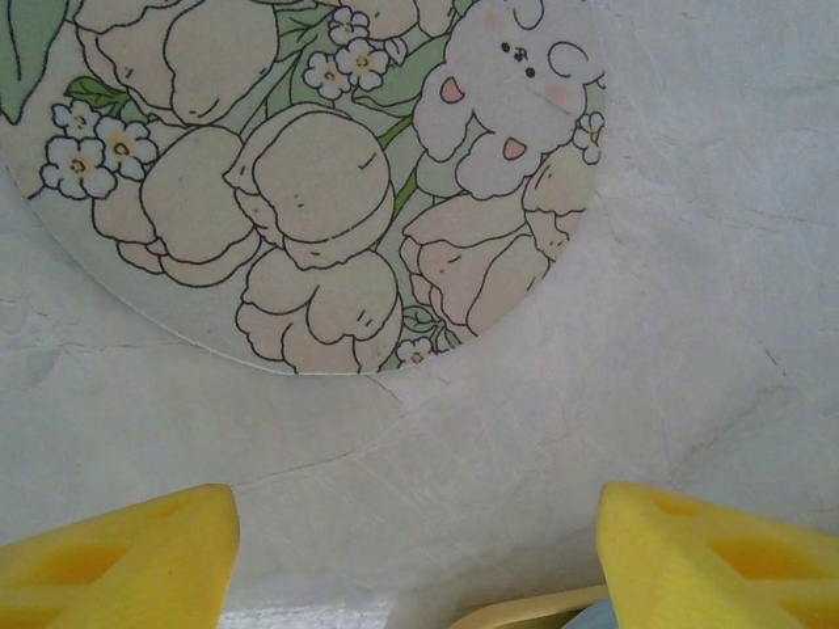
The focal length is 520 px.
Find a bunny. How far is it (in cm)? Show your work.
Pixel: (511, 72)
Edges: (445, 52), (576, 124)
Apparent span = √((576 − 445)² + (124 − 52)²) = 149 px
Physical span ≈ 5.1 cm
Distance = focal length × physical span / apparent span = 520 × 5.1 / 149 = 17.8 cm
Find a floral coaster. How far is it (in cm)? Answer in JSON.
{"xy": [328, 186], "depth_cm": 15.2}
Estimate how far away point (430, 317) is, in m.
0.165
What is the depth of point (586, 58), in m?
0.174
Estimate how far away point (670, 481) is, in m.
0.202
